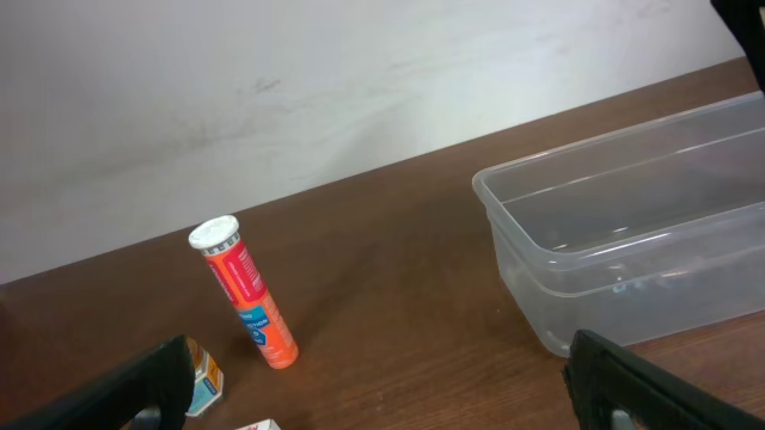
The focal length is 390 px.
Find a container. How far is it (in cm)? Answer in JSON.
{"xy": [625, 210], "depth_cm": 34.7}
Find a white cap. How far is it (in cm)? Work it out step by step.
Position in the image: (216, 228)
Endpoints: (189, 240), (238, 224)
Apparent size = √((238 - 189)² + (240 - 224)²) = 52 px
Actual size ≈ 3.4 cm
Depth = focal length × actual size / apparent size = 390 × 3.4 / 52 = 25.5 cm
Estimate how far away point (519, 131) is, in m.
0.617
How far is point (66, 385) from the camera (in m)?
0.373
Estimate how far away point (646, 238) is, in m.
0.207
